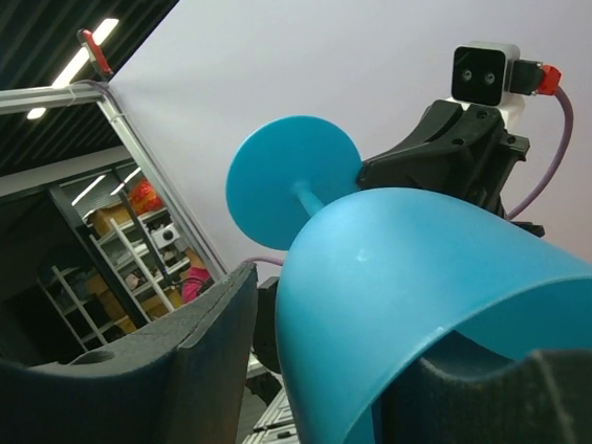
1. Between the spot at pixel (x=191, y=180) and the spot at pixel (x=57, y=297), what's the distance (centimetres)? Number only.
399.7
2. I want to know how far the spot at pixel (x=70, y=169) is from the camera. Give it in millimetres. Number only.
4584
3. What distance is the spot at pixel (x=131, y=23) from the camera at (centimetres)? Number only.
314.4
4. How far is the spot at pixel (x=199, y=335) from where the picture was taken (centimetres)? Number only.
8.6
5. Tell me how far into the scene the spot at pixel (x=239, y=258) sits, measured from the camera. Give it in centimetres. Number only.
101.7
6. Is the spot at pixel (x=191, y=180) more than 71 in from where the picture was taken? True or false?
False
